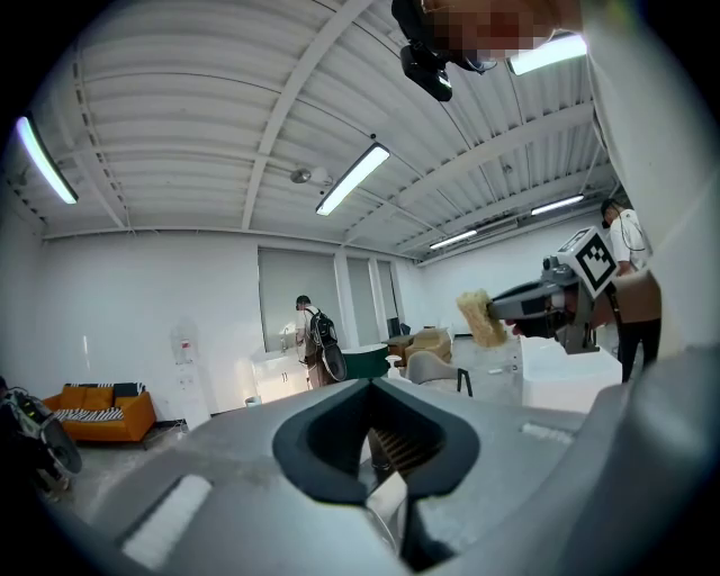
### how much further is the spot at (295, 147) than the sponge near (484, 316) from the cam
1.08 meters

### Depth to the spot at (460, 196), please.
2.36 meters

